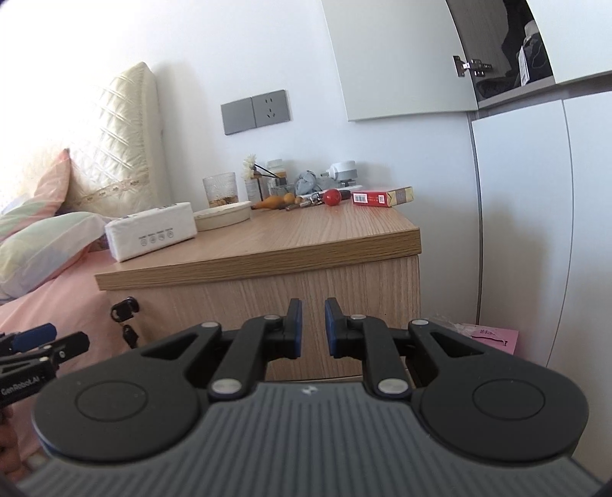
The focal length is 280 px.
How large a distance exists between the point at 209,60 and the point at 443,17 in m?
0.639

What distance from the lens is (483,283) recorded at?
693 mm

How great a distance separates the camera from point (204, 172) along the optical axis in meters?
0.701

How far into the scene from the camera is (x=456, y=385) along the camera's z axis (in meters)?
0.053

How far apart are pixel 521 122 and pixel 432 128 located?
0.849ft

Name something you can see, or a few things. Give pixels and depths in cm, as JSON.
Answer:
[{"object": "tissue pack", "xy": [151, 231], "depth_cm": 36.0}]

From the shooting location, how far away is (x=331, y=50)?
1.973ft

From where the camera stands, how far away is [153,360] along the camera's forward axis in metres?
0.063

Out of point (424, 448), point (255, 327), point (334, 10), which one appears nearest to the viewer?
point (424, 448)

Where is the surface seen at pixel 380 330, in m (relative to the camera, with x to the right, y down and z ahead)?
(0.023, 0.031, 0.088)

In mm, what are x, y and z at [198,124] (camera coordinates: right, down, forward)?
(-295, -298, 670)

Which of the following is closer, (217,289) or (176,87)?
(217,289)

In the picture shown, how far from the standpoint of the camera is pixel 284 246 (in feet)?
0.869

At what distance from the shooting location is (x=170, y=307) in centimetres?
29.4

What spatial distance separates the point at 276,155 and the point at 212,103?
226 mm

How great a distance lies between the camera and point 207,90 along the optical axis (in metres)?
0.647

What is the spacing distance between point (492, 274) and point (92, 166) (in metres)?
1.095
